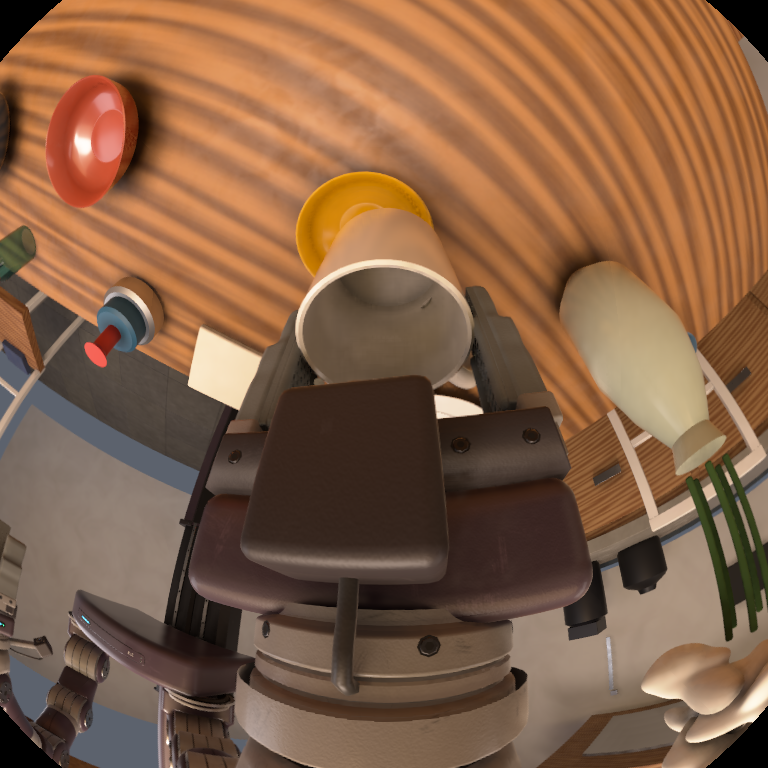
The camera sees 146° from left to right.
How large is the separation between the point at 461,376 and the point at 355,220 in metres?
0.103

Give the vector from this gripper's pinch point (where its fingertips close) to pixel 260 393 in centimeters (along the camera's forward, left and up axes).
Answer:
(-4.7, 4.9, -3.8)

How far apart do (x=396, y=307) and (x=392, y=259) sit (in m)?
0.104

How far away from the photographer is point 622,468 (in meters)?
0.995

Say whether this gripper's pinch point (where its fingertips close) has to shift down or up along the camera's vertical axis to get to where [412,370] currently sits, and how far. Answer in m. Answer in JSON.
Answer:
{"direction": "down", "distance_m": 0.027}

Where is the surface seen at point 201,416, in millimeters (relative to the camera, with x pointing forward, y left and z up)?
(1797, 1246, -222)

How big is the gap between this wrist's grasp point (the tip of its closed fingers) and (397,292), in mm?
49

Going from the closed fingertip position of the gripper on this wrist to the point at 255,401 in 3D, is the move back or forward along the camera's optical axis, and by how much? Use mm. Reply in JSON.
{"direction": "back", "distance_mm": 50}

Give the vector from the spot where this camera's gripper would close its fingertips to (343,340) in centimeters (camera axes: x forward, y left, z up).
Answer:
(1.1, 2.5, -1.0)

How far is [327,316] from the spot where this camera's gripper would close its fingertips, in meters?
0.034

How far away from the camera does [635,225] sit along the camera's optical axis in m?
0.229

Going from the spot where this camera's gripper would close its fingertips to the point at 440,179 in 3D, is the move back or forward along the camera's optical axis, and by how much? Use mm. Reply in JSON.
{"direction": "forward", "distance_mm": 76}

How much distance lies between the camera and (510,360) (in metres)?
0.098

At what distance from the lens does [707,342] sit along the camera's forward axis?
0.773 m

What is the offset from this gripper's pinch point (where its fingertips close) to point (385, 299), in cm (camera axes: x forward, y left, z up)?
(4.5, 0.2, 2.3)

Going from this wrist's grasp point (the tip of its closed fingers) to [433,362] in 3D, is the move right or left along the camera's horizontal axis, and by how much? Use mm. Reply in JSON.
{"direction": "right", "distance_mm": 23}

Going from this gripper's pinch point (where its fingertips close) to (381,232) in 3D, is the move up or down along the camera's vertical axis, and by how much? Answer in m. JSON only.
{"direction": "up", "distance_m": 0.031}

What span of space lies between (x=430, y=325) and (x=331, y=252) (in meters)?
0.072

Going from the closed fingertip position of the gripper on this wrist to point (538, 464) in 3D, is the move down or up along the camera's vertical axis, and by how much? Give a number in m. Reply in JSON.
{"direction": "down", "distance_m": 0.052}

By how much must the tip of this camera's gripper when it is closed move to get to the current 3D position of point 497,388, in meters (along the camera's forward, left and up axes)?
(-0.062, -0.034, -0.036)
